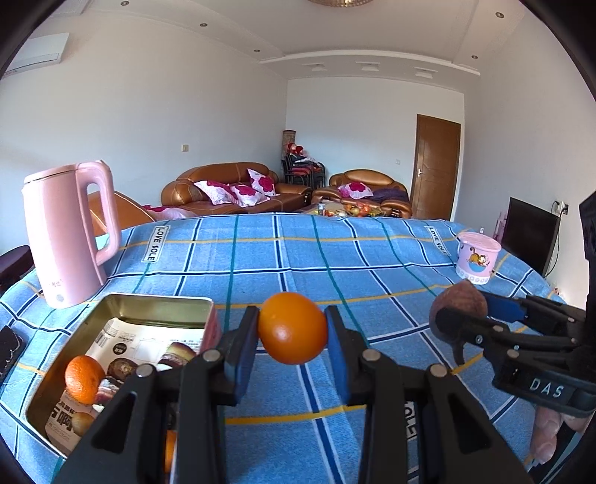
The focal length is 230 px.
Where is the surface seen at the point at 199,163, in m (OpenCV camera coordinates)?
(-1.185, -1.174, 2.588)

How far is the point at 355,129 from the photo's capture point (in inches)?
144.26

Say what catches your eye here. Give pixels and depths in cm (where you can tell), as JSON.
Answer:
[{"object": "printed snack packet", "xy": [145, 345], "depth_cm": 20.0}, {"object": "blue checked cloth", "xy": [298, 257], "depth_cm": 38.7}, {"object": "wooden door", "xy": [436, 164], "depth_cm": 329.8}, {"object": "open tin", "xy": [123, 303], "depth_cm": 21.5}, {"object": "pink kettle", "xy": [69, 234]}]

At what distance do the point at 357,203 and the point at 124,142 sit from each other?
8.351 feet

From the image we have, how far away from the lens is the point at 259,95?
10.555 feet

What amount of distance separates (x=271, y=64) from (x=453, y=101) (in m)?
3.393

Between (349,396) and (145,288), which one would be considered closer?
(349,396)

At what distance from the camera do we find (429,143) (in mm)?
3212

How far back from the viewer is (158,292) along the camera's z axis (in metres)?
0.291

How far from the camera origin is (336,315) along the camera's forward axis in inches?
4.25

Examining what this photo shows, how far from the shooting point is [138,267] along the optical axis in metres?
0.334

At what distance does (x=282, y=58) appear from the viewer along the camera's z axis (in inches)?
109.95

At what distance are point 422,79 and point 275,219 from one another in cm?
440.7

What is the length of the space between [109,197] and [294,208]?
290.8cm

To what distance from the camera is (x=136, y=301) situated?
8.45 inches

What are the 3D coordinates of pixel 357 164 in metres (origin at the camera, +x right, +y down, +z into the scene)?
(1.218, -1.681, 3.885)

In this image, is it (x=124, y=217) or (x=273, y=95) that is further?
(x=273, y=95)

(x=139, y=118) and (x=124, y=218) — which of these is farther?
(x=139, y=118)
